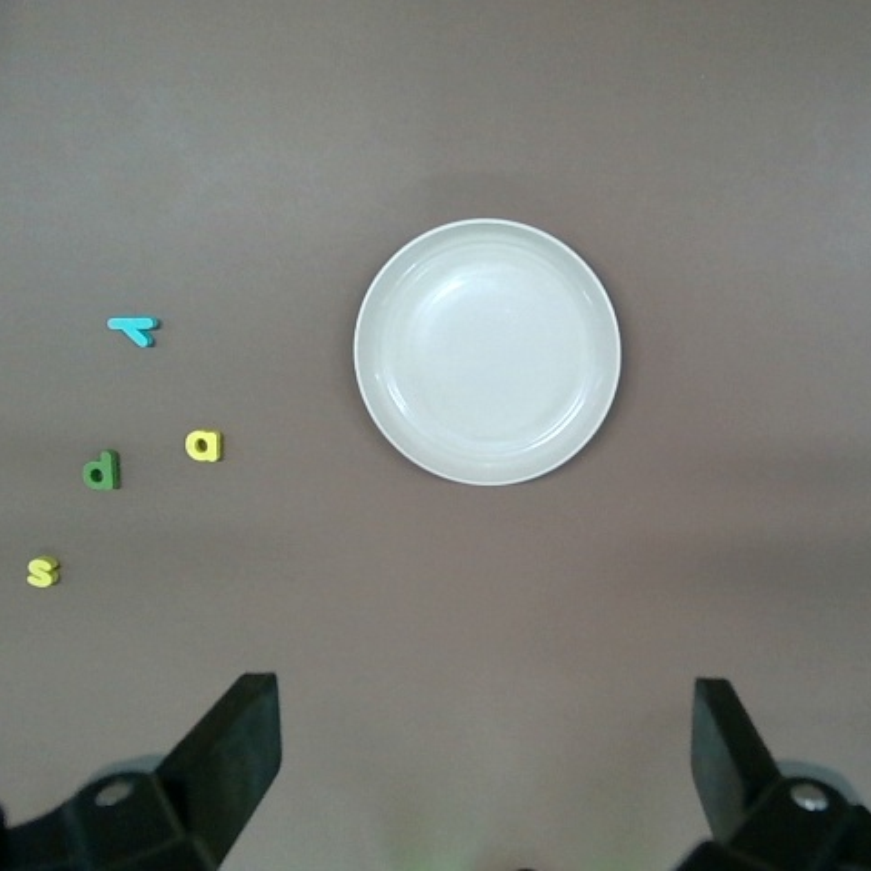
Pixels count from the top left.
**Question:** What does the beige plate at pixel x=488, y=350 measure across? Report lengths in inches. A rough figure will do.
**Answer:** about 8 inches

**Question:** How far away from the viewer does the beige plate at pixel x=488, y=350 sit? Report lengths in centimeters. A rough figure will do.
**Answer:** about 54 centimeters

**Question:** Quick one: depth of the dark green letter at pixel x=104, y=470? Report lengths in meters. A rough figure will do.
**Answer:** about 0.56 meters

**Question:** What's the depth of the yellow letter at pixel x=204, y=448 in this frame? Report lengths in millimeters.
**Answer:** about 567 millimeters

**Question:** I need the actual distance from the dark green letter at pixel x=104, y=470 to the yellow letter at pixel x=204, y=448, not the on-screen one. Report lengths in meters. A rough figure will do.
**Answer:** about 0.08 meters

